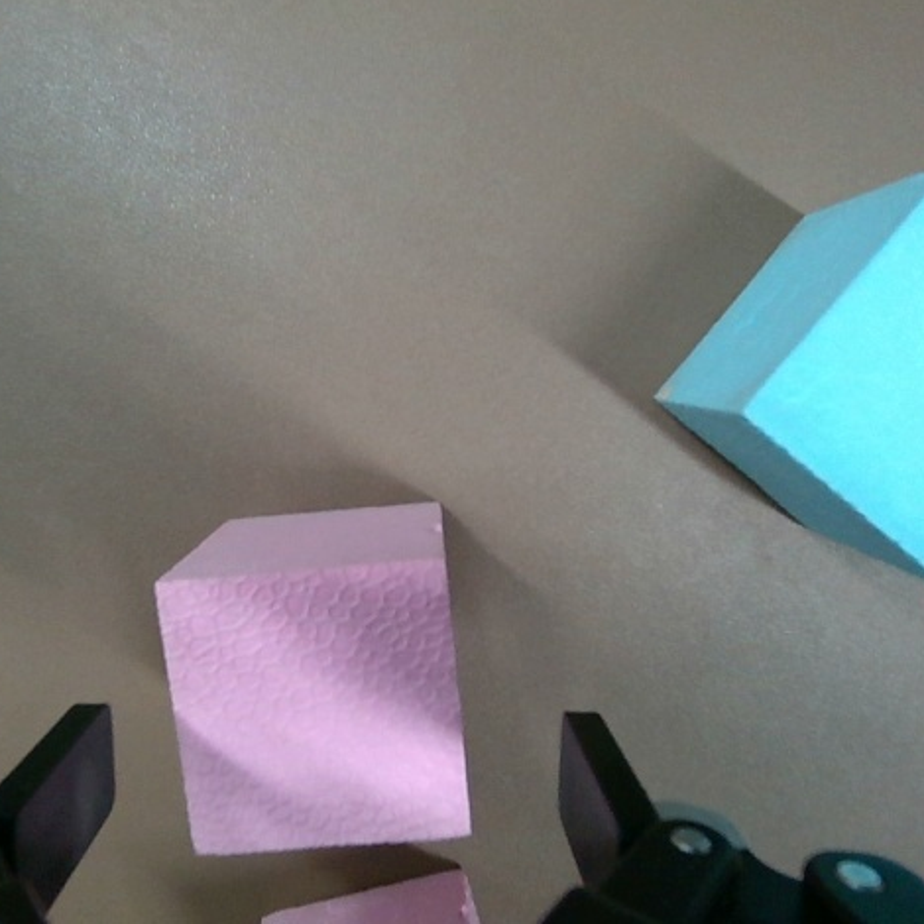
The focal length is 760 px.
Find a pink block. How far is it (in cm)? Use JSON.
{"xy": [307, 634], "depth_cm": 15.4}
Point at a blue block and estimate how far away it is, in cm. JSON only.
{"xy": [848, 382], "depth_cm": 14.6}
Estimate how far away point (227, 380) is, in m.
0.210
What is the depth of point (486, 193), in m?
0.202
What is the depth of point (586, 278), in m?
0.204
